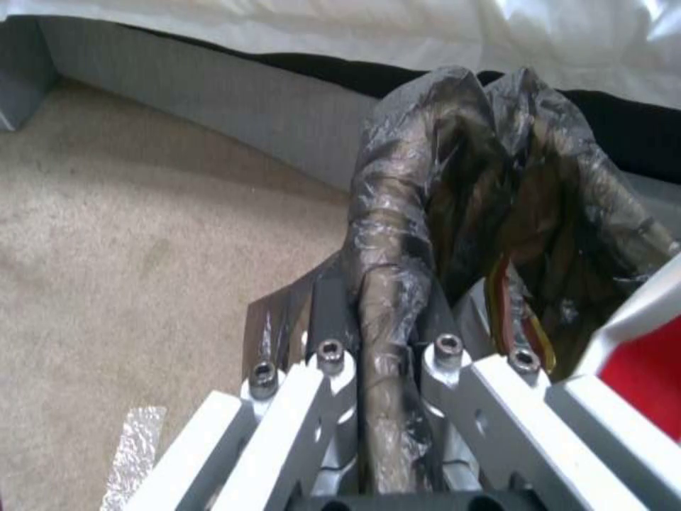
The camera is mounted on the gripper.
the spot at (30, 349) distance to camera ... 18.5 in
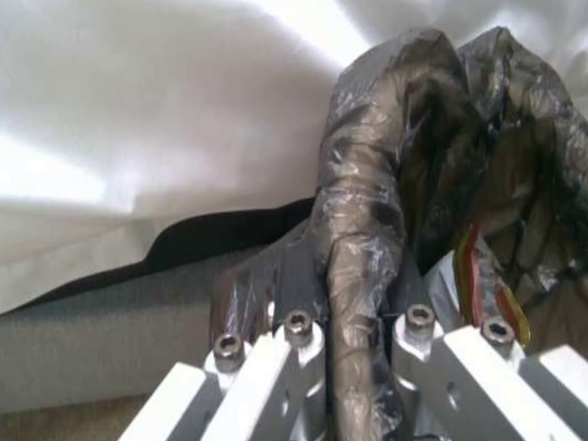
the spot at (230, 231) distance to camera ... 13.1 in
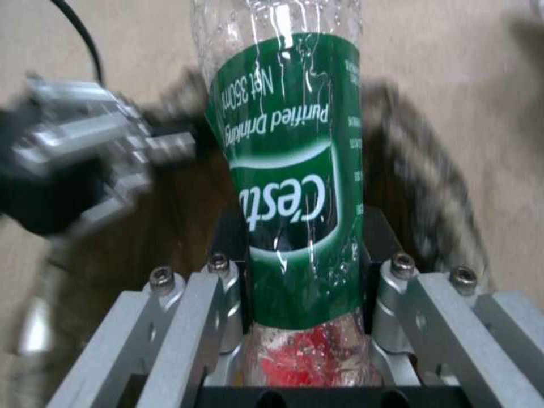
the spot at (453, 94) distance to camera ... 24.5 in
